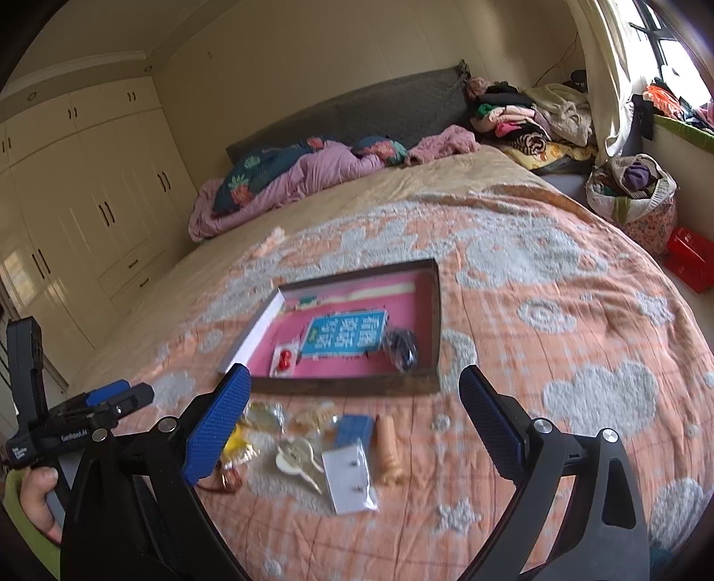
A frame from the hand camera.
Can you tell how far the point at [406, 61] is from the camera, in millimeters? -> 1558 mm
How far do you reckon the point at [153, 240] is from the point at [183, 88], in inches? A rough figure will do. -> 68 in
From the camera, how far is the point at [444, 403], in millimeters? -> 249 mm
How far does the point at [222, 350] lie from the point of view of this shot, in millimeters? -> 462 mm
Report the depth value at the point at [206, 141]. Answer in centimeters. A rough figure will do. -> 222 cm
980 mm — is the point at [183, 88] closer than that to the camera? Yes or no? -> no
